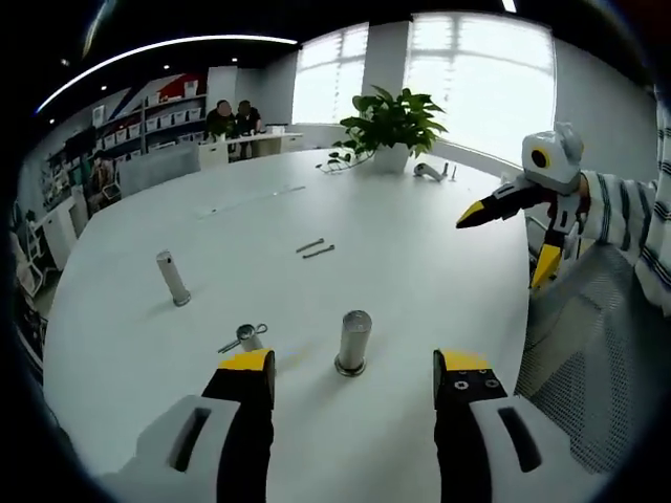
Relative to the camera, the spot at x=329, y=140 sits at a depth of 316.9 centimetres.
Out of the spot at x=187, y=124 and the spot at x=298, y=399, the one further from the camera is the spot at x=187, y=124.
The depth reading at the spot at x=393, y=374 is 17.3 centimetres.
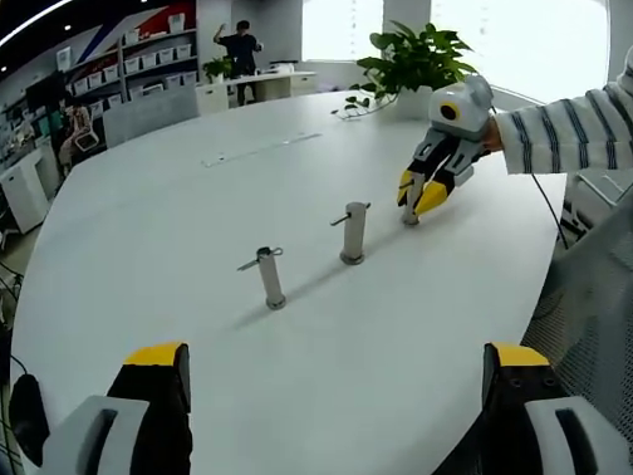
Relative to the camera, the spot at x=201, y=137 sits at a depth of 68.7 centimetres.
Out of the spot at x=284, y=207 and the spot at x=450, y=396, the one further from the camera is the spot at x=284, y=207.
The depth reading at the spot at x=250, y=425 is 15.3 centimetres.
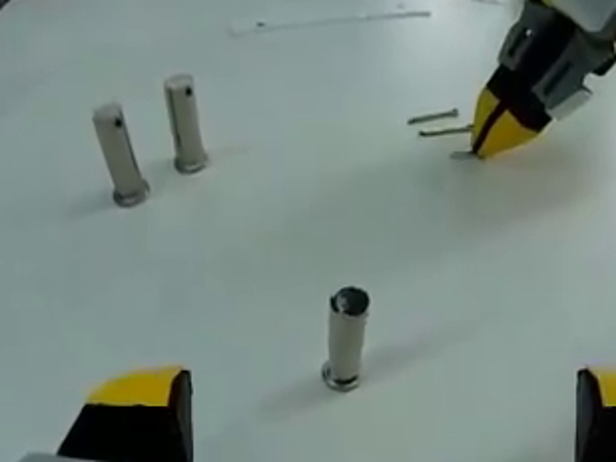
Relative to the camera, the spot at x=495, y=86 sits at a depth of 27.0 centimetres.
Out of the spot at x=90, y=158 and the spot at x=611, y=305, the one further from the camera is the spot at x=90, y=158.
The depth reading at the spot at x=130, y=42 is 45.2 centimetres.
